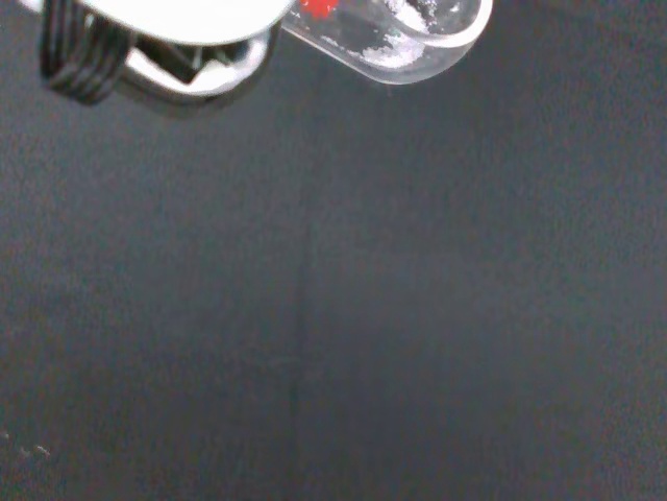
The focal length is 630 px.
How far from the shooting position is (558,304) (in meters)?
0.358

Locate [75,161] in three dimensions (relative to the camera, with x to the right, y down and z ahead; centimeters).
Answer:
(-12.1, -4.2, 29.8)

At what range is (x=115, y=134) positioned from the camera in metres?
0.311

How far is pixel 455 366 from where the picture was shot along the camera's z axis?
318 mm

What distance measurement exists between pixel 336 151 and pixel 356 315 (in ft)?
0.316

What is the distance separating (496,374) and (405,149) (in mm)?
136

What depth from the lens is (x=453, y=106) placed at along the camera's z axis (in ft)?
1.309

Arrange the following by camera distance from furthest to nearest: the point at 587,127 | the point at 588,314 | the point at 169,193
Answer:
the point at 587,127, the point at 588,314, the point at 169,193

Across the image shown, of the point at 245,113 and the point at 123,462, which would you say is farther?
the point at 245,113

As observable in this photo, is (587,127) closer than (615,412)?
No

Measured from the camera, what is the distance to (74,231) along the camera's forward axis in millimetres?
283

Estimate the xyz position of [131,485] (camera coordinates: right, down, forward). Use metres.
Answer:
(-0.079, 0.090, 0.247)

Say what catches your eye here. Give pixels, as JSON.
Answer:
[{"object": "weighing funnel", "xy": [406, 38]}]

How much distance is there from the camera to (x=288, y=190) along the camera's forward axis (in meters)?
0.330

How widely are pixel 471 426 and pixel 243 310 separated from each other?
123 millimetres

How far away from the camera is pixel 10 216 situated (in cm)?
27.7

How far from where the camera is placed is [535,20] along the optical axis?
467 mm

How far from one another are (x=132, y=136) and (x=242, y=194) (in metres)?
0.060
